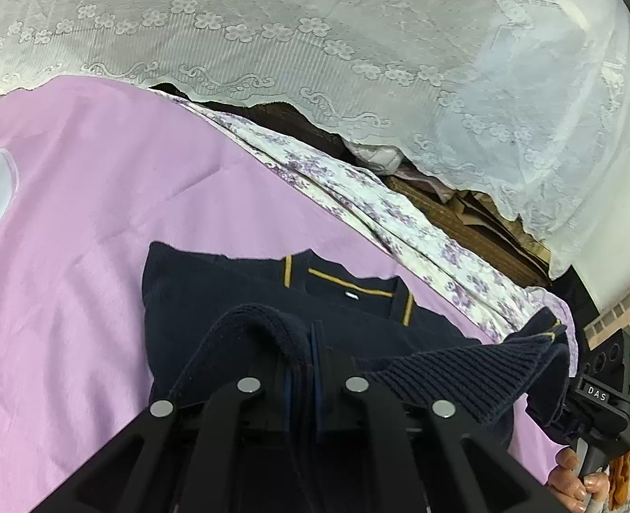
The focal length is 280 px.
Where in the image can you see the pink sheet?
(55, 304)

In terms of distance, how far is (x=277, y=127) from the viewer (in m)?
0.476

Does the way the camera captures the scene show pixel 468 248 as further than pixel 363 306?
Yes

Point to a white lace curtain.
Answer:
(305, 32)

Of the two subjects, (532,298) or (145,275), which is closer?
(145,275)

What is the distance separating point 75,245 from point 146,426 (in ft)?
0.593

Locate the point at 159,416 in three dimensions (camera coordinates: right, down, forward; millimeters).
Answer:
(-42, 43, 58)

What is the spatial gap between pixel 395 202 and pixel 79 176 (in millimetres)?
447

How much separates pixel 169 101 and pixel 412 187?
486 millimetres

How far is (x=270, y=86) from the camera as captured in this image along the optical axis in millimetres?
422

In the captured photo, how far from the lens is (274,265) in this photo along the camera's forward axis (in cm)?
25.0

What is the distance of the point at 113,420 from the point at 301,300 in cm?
15.6

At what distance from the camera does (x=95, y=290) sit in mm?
147

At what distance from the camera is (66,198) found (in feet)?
0.557

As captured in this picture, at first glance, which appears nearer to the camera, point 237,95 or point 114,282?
point 114,282

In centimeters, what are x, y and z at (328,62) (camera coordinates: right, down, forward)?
(2.7, -33.2, 39.4)

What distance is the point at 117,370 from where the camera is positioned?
12.8 cm

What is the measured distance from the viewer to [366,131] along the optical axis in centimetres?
47.2

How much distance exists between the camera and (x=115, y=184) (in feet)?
0.689
